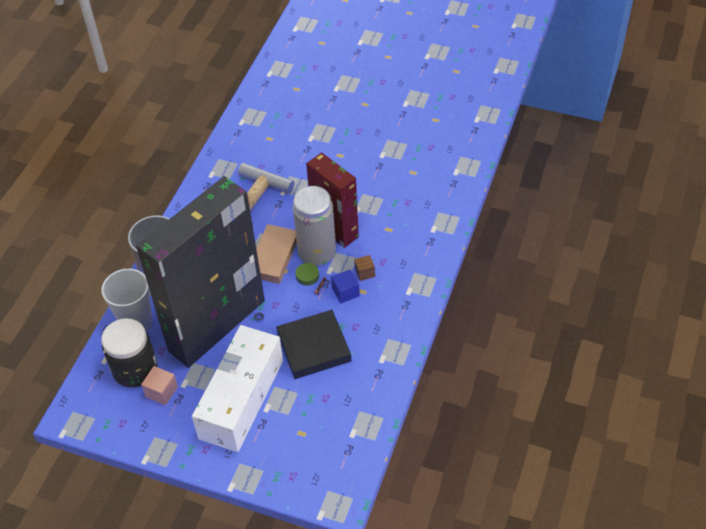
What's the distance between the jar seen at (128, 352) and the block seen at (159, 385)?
Best guess: 0.3 ft.

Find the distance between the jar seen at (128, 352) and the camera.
I'd estimate 5.8 ft.

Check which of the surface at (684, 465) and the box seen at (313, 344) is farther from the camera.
The surface at (684, 465).

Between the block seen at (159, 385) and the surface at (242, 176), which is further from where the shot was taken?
The surface at (242, 176), it's more distant.

